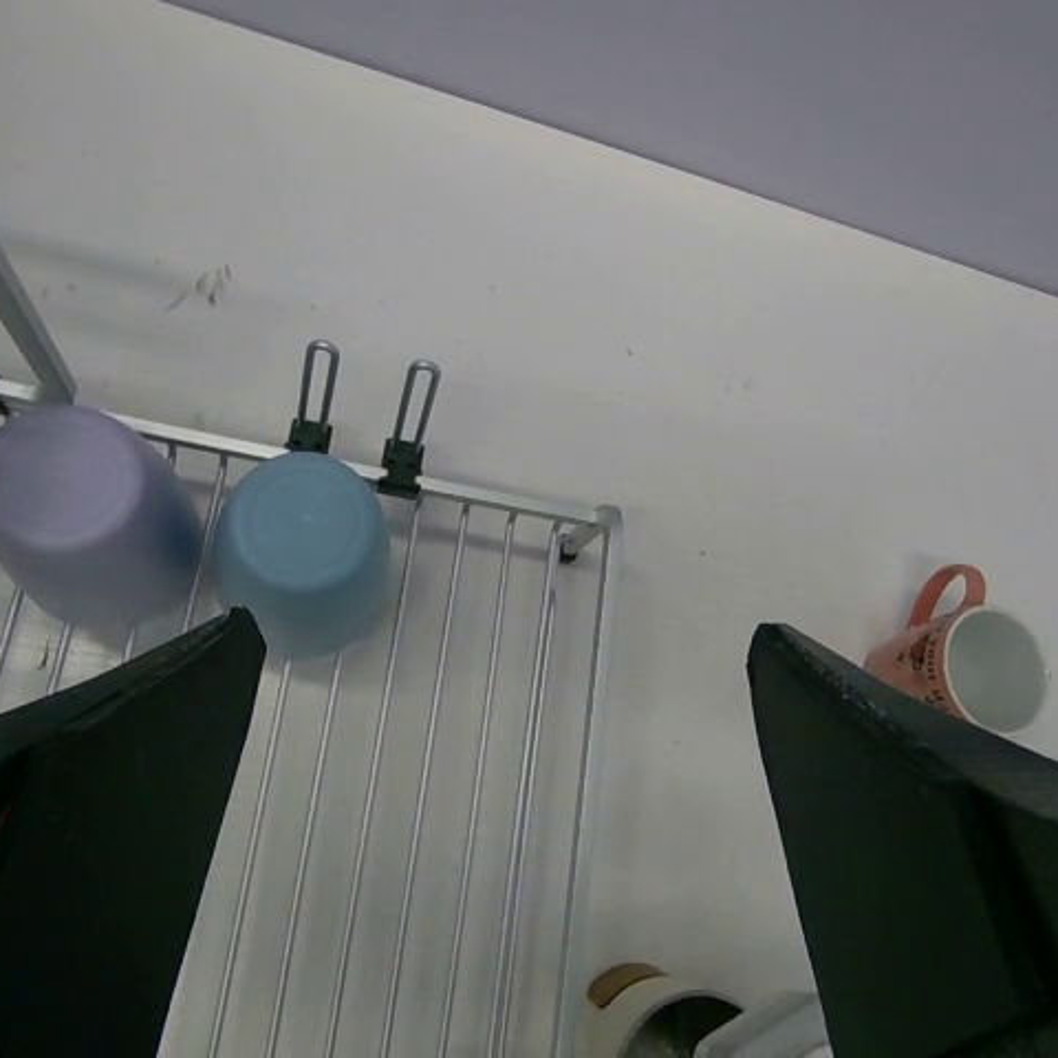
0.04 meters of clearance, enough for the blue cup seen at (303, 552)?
no

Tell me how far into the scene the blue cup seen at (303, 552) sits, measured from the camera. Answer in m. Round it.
0.30 meters

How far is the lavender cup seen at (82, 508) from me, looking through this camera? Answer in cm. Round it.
29 centimeters

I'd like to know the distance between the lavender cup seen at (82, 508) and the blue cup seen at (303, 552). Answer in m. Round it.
0.07 meters

